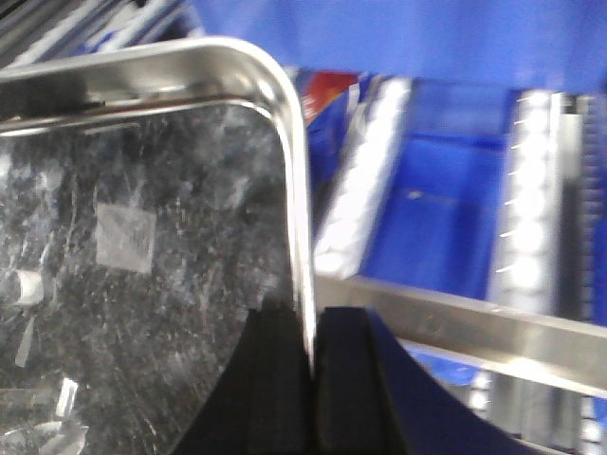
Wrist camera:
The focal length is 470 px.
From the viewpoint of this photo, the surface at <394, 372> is 8 centimetres away.
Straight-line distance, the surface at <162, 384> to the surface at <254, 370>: 7 centimetres.
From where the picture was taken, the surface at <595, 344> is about 28 centimetres away.
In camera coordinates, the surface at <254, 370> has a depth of 9 centimetres.
